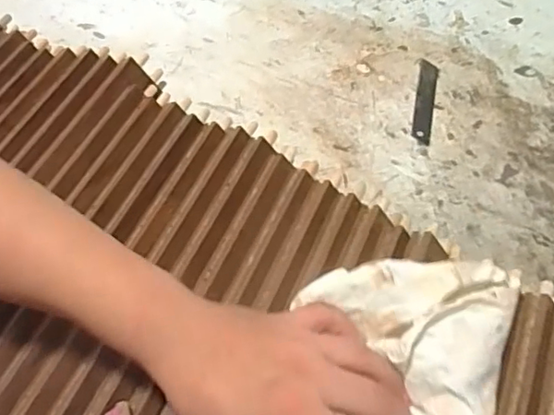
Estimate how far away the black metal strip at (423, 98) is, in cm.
52.1
